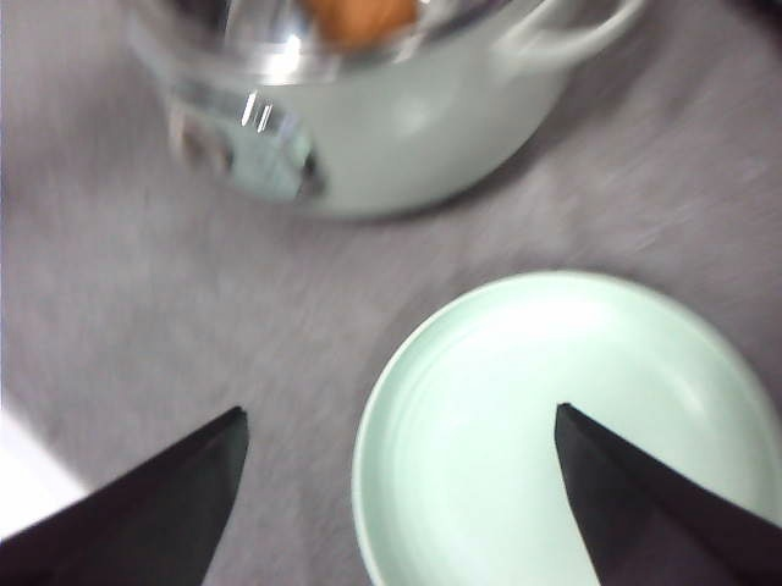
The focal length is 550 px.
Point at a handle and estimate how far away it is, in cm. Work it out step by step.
Location: (533, 45)
Edges: (499, 39), (629, 27)
Apparent span = √((629 − 499)² + (39 − 27)²) = 131 px
True span ≈ 5.5 cm
Depth = focal length × true span / apparent span = 550 × 5.5 / 131 = 23.1 cm
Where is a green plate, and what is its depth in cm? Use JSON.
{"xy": [460, 501], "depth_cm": 28.1}
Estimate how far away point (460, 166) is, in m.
0.29
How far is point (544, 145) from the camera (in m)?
0.35
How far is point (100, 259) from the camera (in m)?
0.37
